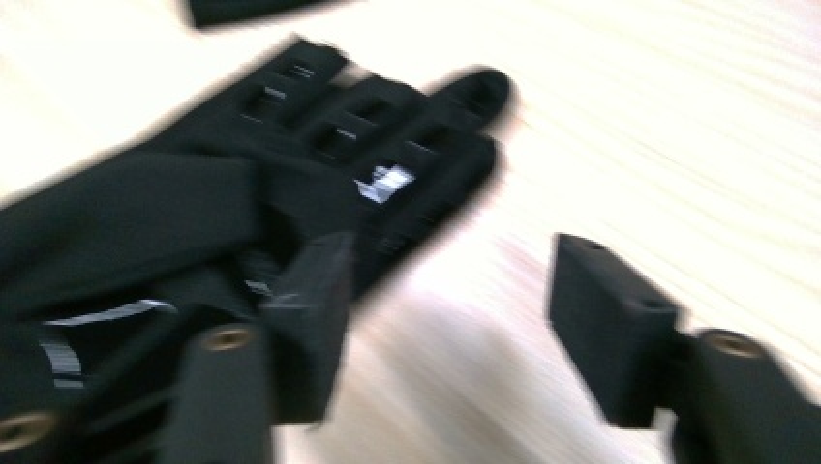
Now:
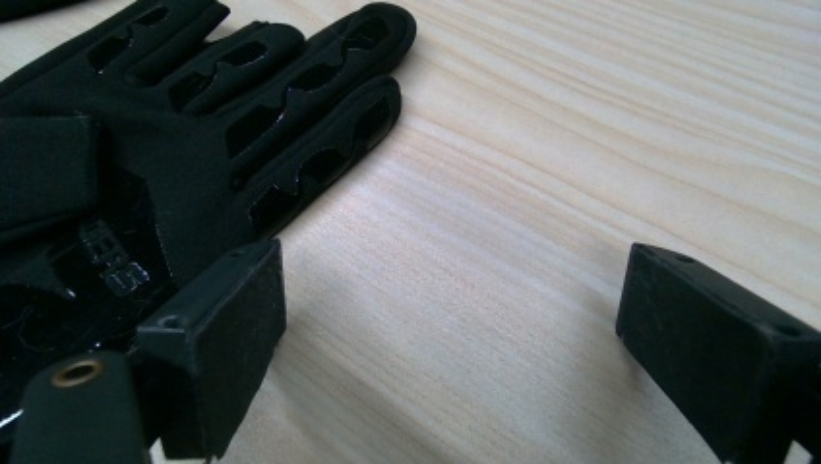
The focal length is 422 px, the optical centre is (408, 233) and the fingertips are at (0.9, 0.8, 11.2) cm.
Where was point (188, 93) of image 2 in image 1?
[326, 143]
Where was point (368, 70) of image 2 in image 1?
[474, 131]
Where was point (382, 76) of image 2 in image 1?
[484, 136]
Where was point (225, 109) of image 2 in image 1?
[357, 159]
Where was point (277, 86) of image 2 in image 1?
[398, 140]
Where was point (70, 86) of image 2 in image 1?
[229, 130]
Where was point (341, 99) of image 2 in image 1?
[451, 156]
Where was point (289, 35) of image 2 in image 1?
[407, 94]
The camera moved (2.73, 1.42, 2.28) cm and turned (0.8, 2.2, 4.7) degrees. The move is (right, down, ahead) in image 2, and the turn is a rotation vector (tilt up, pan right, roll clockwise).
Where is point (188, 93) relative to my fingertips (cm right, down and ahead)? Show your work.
Match in image 1: (326, 143)
Lens distortion: small
With the camera's turn undone = (326, 143) rotated by (-0.8, -2.2, -4.7) degrees = (302, 156)
Parallax in x = 302 − 188 = 114 px
Pixels from centre = 302 − 408 = -106 px
Depth = (focal length × move right − pixels from centre × move ahead) ÷ parallax = (422 × 2.73 − (-106) × 2.28) ÷ 114 = (1152.06 − (-241.68)) ÷ 114 = 1393.74 ÷ 114 = 12.2 cm
Right of the camera = (x − centre x) × depth ÷ focal length = (188 − 408) × 12.2 ÷ 422 = -6.4 cm
Down from the camera = (y − centre y) × depth ÷ focal length = (93 − 233) × 12.2 ÷ 422 = -4.0 cm
Offset = (right, down, depth) − fingertips = (-6.4, -4.0, 12.2) − (0.9, 0.8, 11.2) = (-7.3, -4.8, 1.0) cm
Would closing now pinch that exact spot? no
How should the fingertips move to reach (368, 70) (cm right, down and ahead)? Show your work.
Match in image 1: (474, 131)
Lens distortion: small
With the camera's turn undone = (474, 131) rotated by (-0.8, -2.2, -4.7) degrees = (449, 133)
Parallax in x = 449 − 368 = 81 px
Pixels from centre = 449 − 408 = 41 px
Depth = (focal length × move right − pixels from centre × move ahead) ÷ parallax = (422 × 2.73 − 41 × 2.28) ÷ 81 = (1152.06 − 93.48) ÷ 81 = 1058.58 ÷ 81 = 13.1 cm
Right of the camera = (x − centre x) × depth ÷ focal length = (368 − 408) × 13.1 ÷ 422 = -1.2 cm
Down from the camera = (y − centre y) × depth ÷ focal length = (70 − 233) × 13.1 ÷ 422 = -5.1 cm
Offset = (right, down, depth) − fingertips = (-1.2, -5.1, 13.1) − (0.9, 0.8, 11.2) = (-2.1, -5.9, 1.9) cm
Would closing now pinch that exact spot? no
